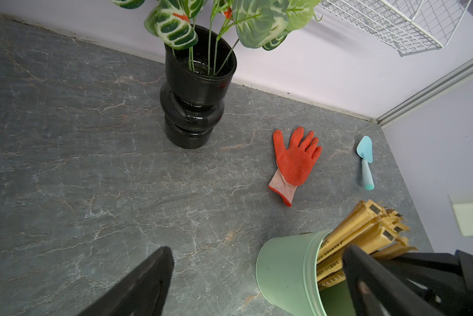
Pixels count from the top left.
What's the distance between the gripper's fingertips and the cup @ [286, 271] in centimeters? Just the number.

18.1

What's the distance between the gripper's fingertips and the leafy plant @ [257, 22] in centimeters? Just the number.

20.1

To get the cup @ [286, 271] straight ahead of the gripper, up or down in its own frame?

down

